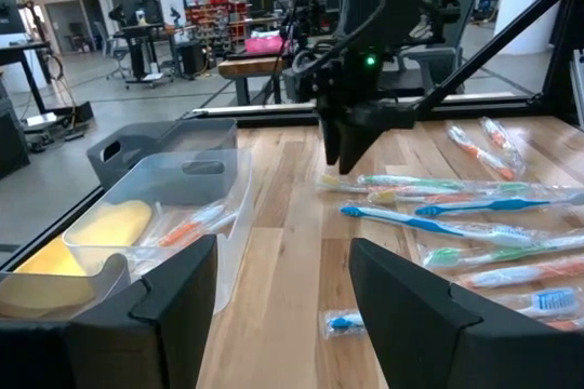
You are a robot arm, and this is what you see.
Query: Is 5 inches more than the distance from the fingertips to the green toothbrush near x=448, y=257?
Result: No.
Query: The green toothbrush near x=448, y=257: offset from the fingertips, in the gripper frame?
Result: Right: 6.6 inches / down: 4.2 inches / forward: 7.3 inches.
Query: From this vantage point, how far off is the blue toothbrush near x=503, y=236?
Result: Approx. 13.0 inches.
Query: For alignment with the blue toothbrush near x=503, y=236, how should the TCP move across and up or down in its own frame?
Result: Right: 8.9 inches / down: 3.6 inches.
